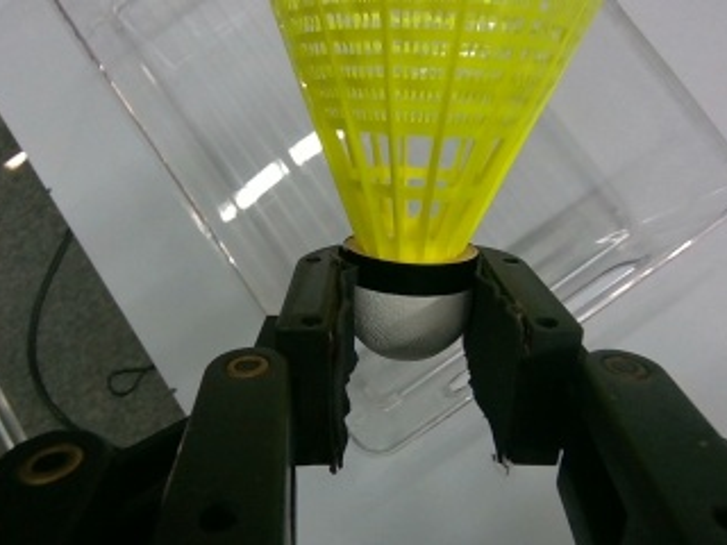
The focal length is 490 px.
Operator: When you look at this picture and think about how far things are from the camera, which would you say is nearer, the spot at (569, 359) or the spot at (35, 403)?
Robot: The spot at (569, 359)
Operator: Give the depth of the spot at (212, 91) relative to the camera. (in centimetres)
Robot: Approximately 24.9 cm
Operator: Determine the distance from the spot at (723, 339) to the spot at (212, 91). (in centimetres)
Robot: Approximately 27.5 cm
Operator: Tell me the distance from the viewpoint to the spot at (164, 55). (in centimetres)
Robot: Approximately 25.1 cm
